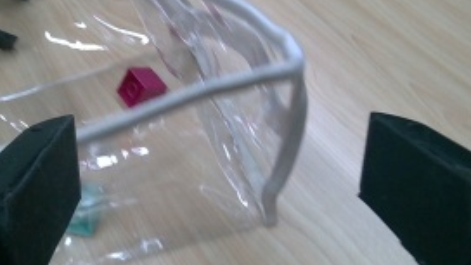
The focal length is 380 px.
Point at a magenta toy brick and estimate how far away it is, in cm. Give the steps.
Location: (141, 87)
Endpoints: (117, 92), (157, 76)
Size in the image = √((157 − 117)² + (92 − 76)²) = 43 px
Physical size ≈ 4.4 cm
Depth = focal length × physical size ÷ size in the image = 380 × 4.4 ÷ 43 = 38.9 cm
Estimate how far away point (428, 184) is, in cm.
7.5
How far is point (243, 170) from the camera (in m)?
0.33
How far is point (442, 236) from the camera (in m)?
0.07
